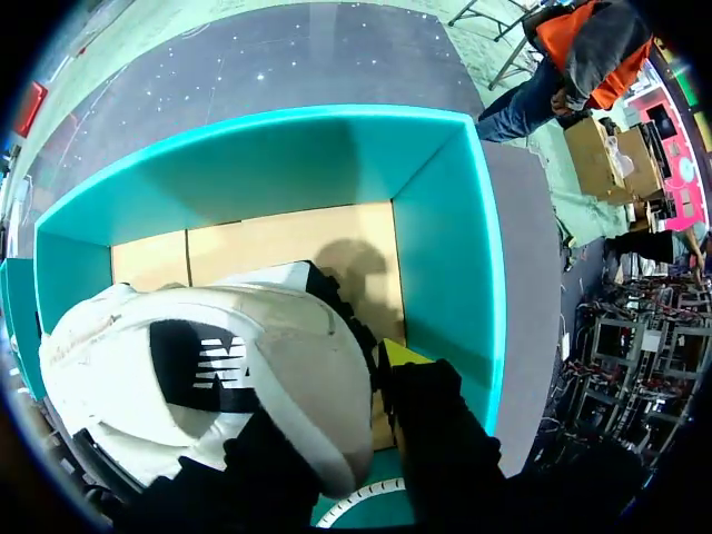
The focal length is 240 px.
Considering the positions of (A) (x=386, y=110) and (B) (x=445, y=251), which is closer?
(A) (x=386, y=110)

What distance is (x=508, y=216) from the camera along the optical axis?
0.846 ft

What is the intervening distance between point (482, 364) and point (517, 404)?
29.7cm

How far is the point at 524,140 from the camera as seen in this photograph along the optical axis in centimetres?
122.3

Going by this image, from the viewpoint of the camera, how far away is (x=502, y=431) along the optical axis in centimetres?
24.8

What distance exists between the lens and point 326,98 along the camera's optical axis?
1022 millimetres

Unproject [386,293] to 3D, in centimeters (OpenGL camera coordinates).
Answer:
(2.4, -3.5, -22.0)

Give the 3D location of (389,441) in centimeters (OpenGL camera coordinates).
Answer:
(3.4, -21.7, -21.2)

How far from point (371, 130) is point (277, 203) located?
0.347ft

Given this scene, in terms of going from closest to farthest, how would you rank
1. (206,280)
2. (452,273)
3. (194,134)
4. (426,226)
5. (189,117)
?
(194,134), (452,273), (426,226), (206,280), (189,117)

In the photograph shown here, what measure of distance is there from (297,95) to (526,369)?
1383 mm

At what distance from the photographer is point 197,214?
157mm

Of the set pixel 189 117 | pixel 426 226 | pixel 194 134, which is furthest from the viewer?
pixel 189 117

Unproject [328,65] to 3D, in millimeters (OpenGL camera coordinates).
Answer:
(-188, 1115, -1037)

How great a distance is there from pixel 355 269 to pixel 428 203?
0.319 feet

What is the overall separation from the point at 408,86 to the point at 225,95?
106.2 cm

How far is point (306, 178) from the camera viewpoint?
140 millimetres

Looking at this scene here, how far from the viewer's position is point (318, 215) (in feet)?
0.697

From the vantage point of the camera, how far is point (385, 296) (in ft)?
0.722

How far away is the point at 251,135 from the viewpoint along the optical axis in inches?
3.28

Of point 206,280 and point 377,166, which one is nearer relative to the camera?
point 377,166

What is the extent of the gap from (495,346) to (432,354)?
0.080 metres

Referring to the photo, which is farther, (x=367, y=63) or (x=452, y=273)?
(x=367, y=63)
